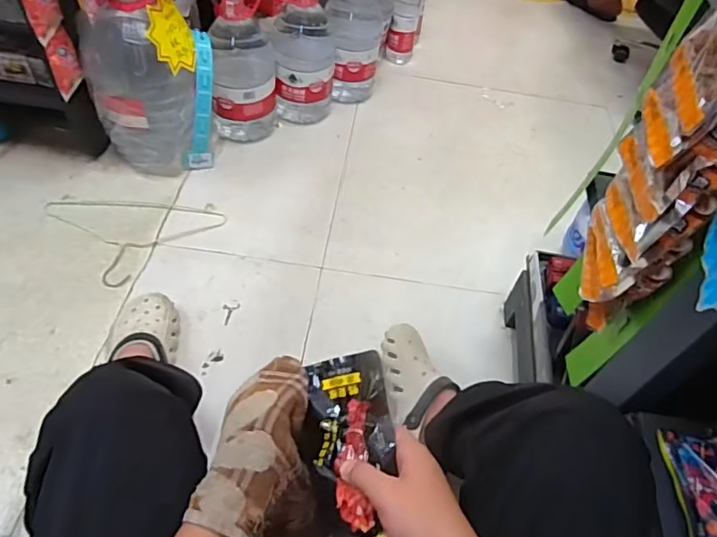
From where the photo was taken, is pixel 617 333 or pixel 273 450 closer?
pixel 273 450

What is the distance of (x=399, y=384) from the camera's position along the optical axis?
3.211ft

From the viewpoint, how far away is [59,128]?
134.8 centimetres

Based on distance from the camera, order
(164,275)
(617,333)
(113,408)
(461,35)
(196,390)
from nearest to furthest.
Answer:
1. (113,408)
2. (617,333)
3. (196,390)
4. (164,275)
5. (461,35)

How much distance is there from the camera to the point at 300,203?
132.1cm

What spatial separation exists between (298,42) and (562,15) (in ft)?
3.99

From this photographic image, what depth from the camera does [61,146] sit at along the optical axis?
136.6 cm

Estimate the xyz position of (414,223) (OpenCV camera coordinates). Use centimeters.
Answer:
(14.2, -11.4, 130.6)

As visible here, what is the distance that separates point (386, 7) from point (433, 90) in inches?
11.19

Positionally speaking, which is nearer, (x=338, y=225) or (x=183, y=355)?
(x=183, y=355)

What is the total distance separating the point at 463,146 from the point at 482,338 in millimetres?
583

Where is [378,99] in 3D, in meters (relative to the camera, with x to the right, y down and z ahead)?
(0.063, -0.514, 1.566)

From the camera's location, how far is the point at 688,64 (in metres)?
0.44

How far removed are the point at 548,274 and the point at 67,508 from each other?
2.718 ft

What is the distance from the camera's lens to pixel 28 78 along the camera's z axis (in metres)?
1.24

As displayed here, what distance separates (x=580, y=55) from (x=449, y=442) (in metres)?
1.60

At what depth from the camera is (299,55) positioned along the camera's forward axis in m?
1.39

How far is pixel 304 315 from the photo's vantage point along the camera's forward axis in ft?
3.74

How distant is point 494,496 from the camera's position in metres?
0.51

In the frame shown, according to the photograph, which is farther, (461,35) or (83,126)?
(461,35)

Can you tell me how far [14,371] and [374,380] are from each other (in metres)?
0.86

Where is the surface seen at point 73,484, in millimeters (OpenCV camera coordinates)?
(-227, 171, 469)

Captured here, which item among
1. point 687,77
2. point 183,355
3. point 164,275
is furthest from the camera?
point 164,275
